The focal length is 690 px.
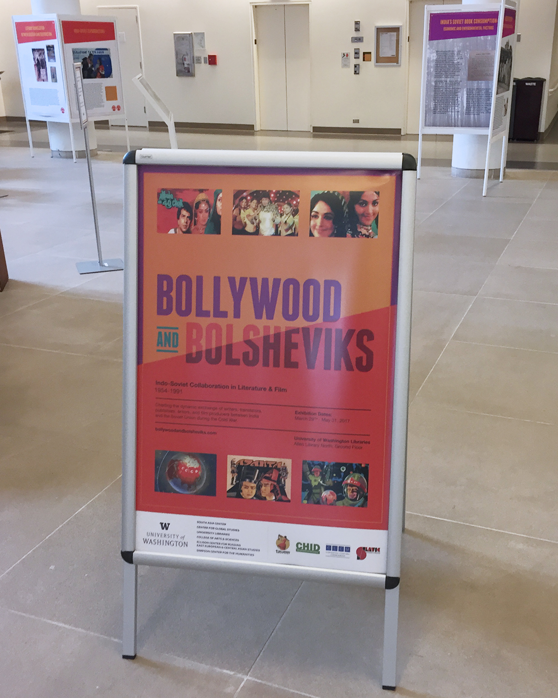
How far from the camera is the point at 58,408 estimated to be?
132 inches

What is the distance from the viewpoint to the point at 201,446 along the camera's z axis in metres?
1.83

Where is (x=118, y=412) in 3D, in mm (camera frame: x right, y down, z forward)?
(-773, 305, 3305)

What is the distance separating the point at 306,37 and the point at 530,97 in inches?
195

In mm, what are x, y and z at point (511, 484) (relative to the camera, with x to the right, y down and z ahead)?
(912, 530, 2697)

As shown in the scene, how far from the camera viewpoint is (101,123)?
16.6 metres

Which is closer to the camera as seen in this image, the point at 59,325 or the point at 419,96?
the point at 59,325

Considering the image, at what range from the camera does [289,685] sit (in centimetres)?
186

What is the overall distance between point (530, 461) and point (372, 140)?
11669mm

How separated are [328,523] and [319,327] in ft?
1.70

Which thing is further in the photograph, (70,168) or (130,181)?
(70,168)

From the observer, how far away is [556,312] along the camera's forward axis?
4.44 meters

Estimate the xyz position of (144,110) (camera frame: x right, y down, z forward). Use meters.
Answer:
(-3.16, -5.59, 16.12)

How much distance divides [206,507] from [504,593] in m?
1.02

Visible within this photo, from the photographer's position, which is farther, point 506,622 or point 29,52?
point 29,52

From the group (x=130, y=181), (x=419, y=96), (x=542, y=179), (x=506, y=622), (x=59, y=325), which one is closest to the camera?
(x=130, y=181)

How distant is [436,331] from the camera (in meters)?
4.20

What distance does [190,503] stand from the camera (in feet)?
6.08

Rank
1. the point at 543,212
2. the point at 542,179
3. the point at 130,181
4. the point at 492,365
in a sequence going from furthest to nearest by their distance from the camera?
1. the point at 542,179
2. the point at 543,212
3. the point at 492,365
4. the point at 130,181

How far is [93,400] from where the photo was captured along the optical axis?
11.3 feet

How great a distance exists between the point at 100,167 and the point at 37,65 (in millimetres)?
1682

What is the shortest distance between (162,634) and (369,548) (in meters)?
0.71

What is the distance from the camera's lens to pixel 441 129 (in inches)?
330
